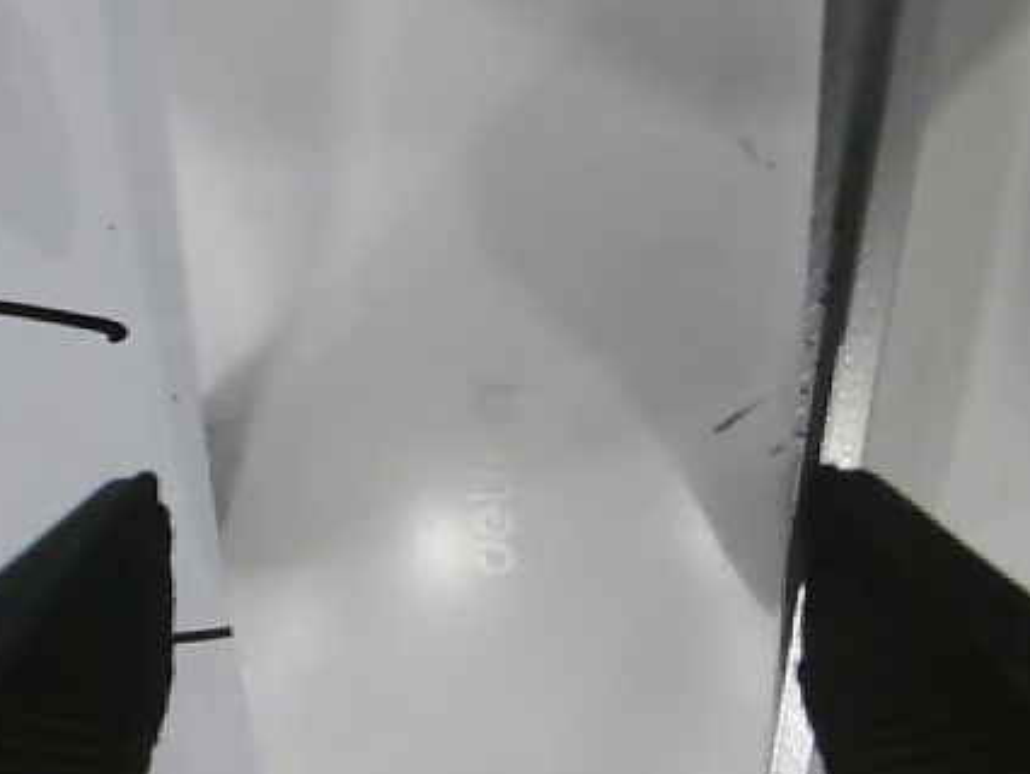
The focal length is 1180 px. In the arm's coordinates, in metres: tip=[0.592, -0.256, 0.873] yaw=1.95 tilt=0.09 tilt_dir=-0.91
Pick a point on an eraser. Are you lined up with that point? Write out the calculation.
Eraser: pixel (499, 301)
Going straight down, the gripper lands at: (481, 535)
Offset right in the image ≈ 0.002 m
Offset up in the image ≈ 0.026 m
Image right, in the arm's axes = (cos(yaw), sin(yaw)) = (cos(1.95), sin(1.95)) = (-0.370, 0.929)
Image up, in the arm's axes = (-sin(yaw), cos(yaw)) = (-0.929, -0.370)
Move = offset right × image right + offset up × image up = 0.002 × (-0.370, 0.929) + 0.026 × (-0.929, -0.370) = (-0.025, -0.008) m
New position = tip + move = (0.592, -0.256) + (-0.025, -0.008) = (0.567, -0.264) m
Length of the move = √((-0.025)² + (-0.008)²) = 0.026 m
Lined up (within 0.02 m)? 0.026 ≥ 0.02, so no
